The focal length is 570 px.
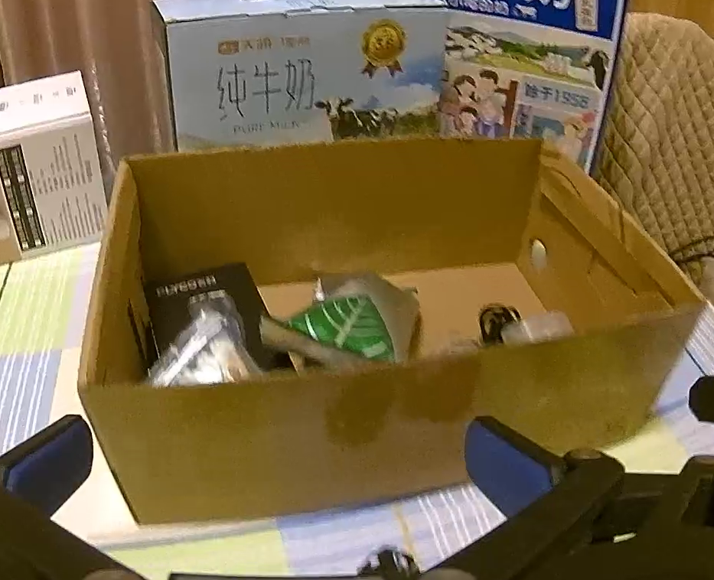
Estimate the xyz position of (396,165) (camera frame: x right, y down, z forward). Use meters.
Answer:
(0.030, -0.093, 0.422)

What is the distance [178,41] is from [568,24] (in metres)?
0.394

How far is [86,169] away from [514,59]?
17.67 inches

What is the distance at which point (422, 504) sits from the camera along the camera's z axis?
32.7 centimetres

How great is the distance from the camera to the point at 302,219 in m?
0.432

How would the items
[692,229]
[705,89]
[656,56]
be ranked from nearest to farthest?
[656,56]
[705,89]
[692,229]

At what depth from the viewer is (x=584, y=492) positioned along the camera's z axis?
8.4cm

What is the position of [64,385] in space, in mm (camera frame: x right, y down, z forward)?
(-208, 70, 369)

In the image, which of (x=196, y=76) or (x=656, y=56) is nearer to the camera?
(x=196, y=76)

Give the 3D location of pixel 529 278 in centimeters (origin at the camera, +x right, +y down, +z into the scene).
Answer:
(15.4, -1.0, 49.5)

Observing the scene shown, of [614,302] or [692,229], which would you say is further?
[692,229]

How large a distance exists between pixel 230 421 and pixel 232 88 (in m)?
0.331

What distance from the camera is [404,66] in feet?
1.723

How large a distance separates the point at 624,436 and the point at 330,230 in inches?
10.64

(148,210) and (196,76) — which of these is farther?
(196,76)

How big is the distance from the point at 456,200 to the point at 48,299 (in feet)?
1.152

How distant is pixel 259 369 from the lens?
1.122 ft

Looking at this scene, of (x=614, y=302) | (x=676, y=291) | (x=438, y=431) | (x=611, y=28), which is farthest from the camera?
(x=611, y=28)

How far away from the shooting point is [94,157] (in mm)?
449

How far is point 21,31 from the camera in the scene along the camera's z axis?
108.2cm

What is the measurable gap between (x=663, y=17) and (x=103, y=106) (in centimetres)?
125.1

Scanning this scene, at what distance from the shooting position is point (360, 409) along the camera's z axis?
25.5 centimetres

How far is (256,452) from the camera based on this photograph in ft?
0.858
